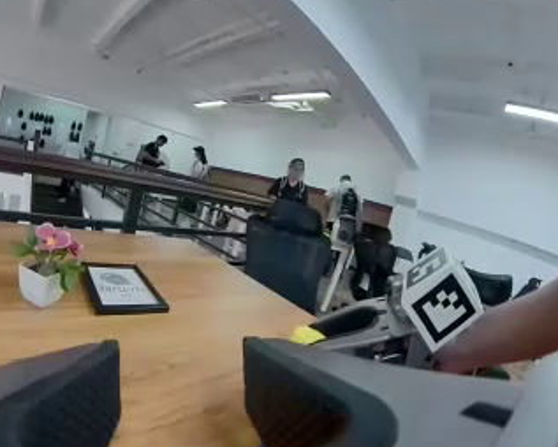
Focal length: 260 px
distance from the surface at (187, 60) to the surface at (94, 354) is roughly 220.5 inches
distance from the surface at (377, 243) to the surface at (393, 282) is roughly 89.1 inches
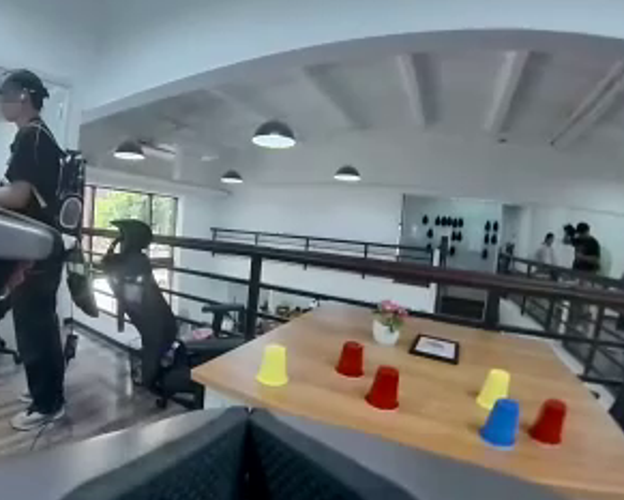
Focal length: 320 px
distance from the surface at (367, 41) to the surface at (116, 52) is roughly 92.4 inches
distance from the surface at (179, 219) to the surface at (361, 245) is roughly 158.8 inches
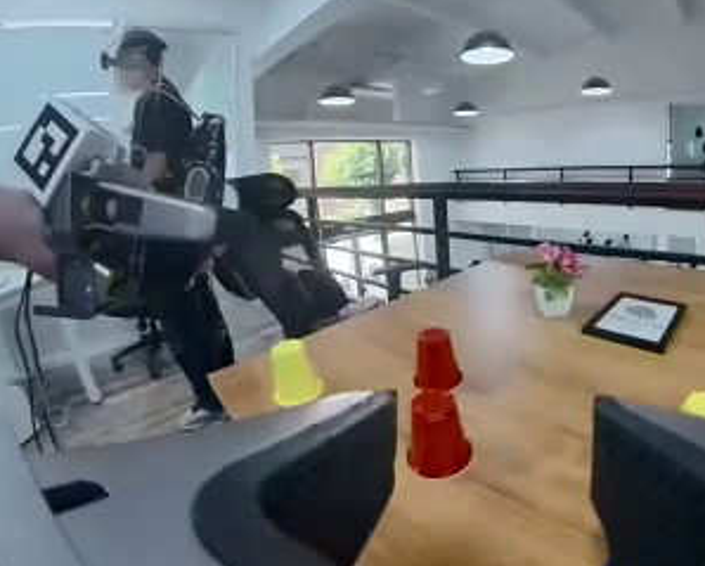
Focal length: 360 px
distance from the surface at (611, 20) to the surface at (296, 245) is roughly 223.6 inches
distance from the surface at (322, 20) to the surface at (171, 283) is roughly 99.2 inches
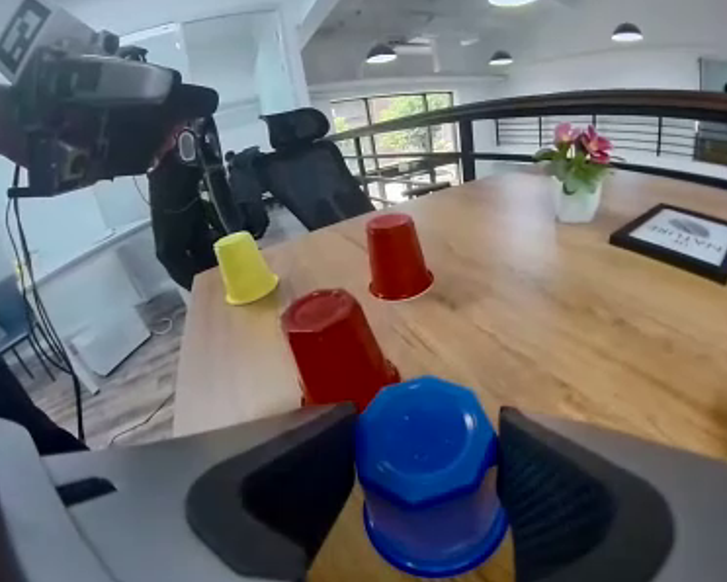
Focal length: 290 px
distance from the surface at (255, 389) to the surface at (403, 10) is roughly 240.8 inches
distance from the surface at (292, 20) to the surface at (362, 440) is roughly 136.5 inches
